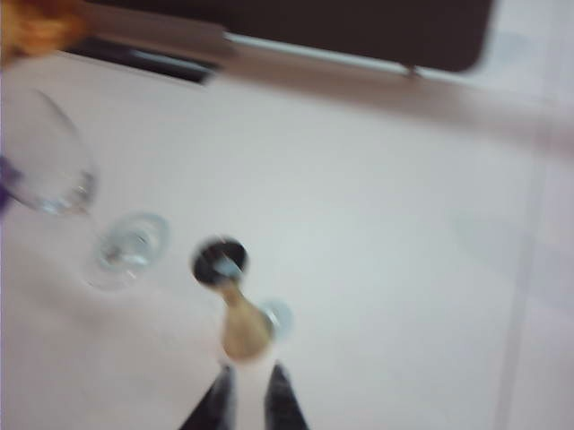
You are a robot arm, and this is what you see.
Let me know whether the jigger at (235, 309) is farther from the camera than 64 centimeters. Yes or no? no
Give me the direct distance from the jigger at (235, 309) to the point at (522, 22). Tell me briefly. 76.8 centimeters or so.
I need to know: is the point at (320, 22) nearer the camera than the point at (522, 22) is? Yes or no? yes
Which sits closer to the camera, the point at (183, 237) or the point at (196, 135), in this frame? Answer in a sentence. The point at (183, 237) is in front.
